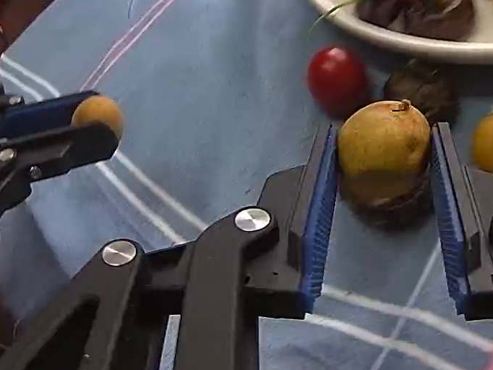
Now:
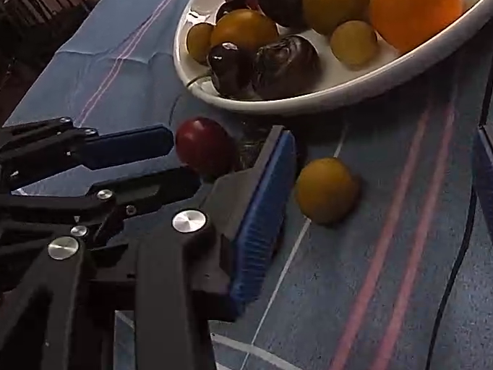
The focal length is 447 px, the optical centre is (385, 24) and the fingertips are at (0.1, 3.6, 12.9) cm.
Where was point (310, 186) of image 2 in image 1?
out of view
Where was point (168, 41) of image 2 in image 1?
out of view
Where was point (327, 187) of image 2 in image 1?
out of view
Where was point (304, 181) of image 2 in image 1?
[490, 132]
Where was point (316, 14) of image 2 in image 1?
out of view
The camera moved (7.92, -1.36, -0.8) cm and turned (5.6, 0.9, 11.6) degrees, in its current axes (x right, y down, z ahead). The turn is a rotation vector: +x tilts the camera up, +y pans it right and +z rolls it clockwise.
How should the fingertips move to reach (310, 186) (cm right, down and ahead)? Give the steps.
Same point in image 1: out of view, so can't triangulate
Depth by eye: about 16.7 cm
Right of the camera: about -3.0 cm
Down from the camera: about 6.4 cm
Offset = (right, down, depth) - fingertips = (-3.0, 6.4, 16.7) - (0.1, 3.6, 12.9) = (-3.1, 2.8, 3.8) cm
Between the fingers? no
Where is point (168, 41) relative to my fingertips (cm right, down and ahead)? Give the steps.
Same point in image 1: out of view, so can't triangulate
Depth by eye: about 32.8 cm
Right of the camera: about -17.5 cm
Down from the camera: about 1.4 cm
Offset = (right, down, depth) - fingertips = (-17.5, 1.4, 32.8) - (0.1, 3.6, 12.9) = (-17.6, -2.2, 19.9) cm
Between the fingers? no
